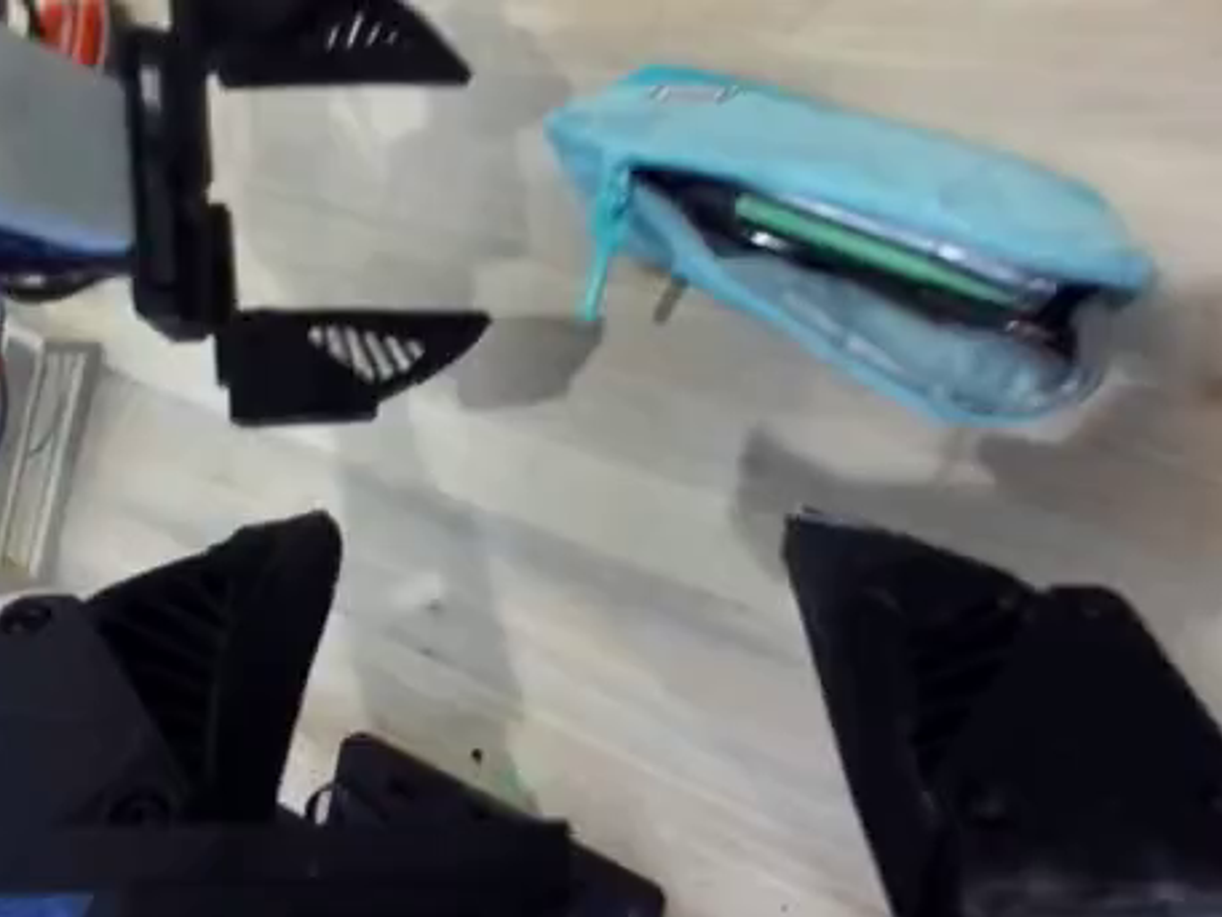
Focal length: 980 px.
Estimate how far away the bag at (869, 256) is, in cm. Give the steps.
Physical size ~ 20.8 cm
Endpoints: (568, 172), (1106, 322)
Apparent size = sqrt((1106 - 568)**2 + (322 - 172)**2) = 559 px
Distance = focal length * physical size / apparent size = 980 * 20.8 / 559 = 36.5 cm
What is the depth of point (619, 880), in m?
0.488
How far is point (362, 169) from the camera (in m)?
0.538
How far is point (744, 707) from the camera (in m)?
0.456
